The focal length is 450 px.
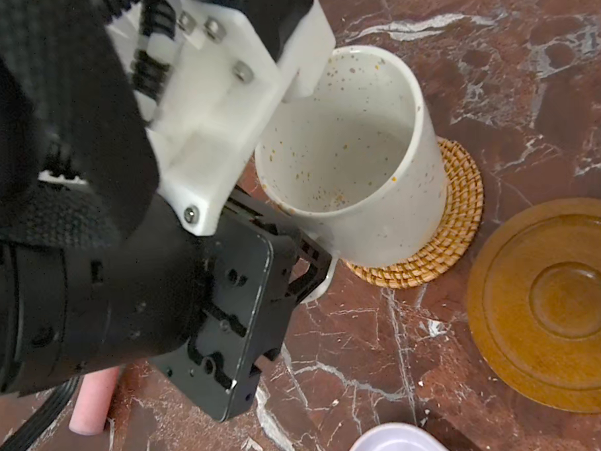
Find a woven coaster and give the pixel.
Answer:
[447,231]

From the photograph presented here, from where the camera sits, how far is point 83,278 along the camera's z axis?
124 mm

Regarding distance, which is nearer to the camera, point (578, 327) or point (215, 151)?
point (215, 151)

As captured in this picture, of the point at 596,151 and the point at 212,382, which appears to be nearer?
the point at 212,382

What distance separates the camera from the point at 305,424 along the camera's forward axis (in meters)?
0.288

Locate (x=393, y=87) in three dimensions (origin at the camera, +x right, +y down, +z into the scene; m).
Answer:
(0.049, -0.066, 0.237)

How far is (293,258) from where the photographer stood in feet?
0.481

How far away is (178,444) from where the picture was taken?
1.099 feet

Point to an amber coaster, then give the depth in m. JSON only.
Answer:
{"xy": [581, 307], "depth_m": 0.225}

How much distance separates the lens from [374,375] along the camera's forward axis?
0.906 feet

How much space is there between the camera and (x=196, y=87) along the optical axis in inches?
6.27

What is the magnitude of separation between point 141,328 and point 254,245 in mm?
42

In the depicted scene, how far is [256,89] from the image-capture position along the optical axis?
0.537 feet

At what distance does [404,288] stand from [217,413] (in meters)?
0.168

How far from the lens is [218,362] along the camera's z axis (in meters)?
0.152

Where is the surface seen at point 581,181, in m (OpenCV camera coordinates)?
(0.167, -0.024, 0.255)

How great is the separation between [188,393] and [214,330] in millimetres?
26

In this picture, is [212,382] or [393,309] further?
[393,309]

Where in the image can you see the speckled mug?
(352, 141)
